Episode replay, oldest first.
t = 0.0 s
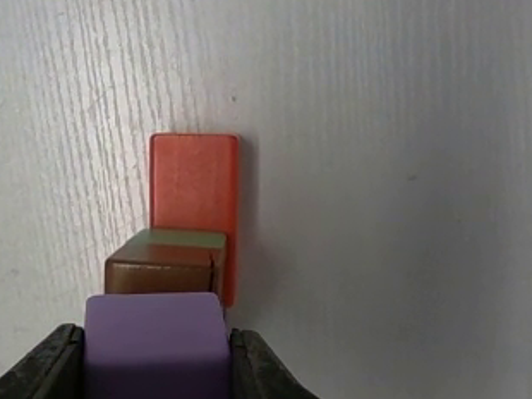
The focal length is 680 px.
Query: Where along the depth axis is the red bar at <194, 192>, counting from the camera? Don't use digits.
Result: Twenty-three centimetres
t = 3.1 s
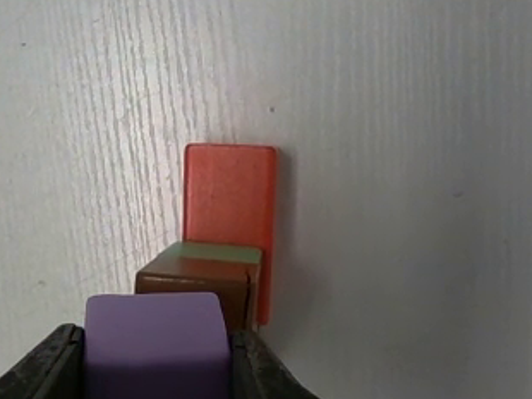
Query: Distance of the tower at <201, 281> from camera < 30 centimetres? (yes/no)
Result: Yes
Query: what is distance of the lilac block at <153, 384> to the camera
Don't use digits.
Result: Thirteen centimetres
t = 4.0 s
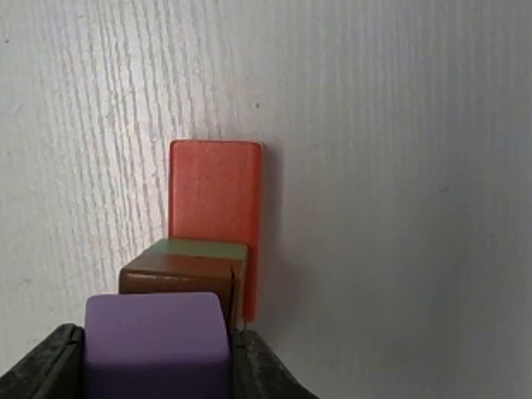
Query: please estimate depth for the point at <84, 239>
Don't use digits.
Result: Twenty-five centimetres
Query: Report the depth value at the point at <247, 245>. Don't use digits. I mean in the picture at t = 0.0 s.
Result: Twenty-six centimetres
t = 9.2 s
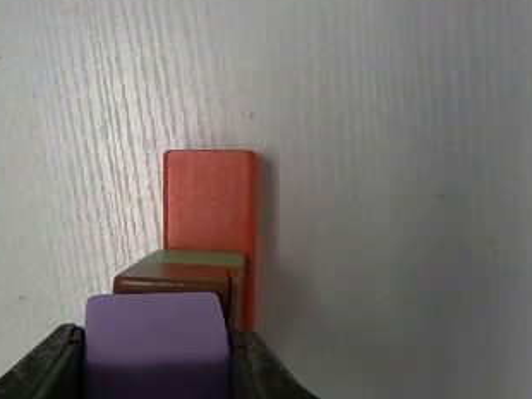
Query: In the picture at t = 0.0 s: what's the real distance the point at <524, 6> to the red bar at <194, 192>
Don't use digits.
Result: Thirteen centimetres
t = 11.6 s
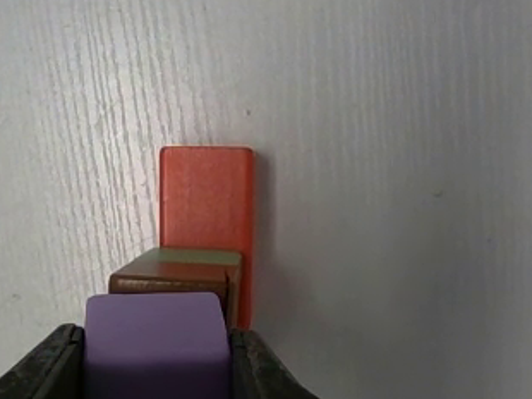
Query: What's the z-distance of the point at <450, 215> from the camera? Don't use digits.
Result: Twenty-four centimetres
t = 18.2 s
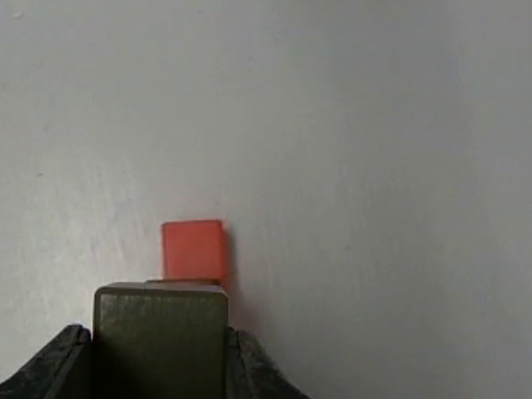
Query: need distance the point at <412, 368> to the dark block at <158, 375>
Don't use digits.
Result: Twenty-three centimetres
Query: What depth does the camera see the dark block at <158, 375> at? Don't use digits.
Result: Fourteen centimetres
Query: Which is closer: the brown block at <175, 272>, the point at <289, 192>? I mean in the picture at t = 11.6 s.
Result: The brown block at <175, 272>
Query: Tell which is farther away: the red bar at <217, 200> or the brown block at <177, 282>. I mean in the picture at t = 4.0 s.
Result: The red bar
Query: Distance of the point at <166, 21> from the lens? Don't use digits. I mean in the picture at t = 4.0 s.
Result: Twenty-four centimetres
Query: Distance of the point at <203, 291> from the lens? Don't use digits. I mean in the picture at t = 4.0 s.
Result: Sixteen centimetres
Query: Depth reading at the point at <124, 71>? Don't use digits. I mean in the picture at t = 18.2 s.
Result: Thirty-seven centimetres
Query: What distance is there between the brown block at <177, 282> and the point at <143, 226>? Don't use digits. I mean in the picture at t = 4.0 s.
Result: Nine centimetres
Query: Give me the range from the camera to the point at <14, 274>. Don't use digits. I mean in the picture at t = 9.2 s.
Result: Twenty-five centimetres
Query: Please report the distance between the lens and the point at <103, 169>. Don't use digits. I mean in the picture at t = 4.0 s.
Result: Twenty-five centimetres
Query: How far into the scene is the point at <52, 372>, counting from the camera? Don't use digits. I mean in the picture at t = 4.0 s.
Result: Eleven centimetres
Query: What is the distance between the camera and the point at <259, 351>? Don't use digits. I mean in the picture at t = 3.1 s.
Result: Twelve centimetres
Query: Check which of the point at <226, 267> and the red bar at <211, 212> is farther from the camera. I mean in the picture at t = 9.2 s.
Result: The red bar at <211, 212>
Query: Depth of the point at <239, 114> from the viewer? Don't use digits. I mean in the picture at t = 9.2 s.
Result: Twenty-four centimetres
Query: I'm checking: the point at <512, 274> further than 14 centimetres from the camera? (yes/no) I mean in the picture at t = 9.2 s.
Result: Yes
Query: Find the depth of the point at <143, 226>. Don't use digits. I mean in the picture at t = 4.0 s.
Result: Twenty-five centimetres
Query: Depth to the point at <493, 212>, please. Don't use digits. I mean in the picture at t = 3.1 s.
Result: Twenty-five centimetres
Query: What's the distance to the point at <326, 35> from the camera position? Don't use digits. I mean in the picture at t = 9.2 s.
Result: Twenty-four centimetres
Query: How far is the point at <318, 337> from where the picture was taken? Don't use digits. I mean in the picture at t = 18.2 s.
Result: Thirty-five centimetres
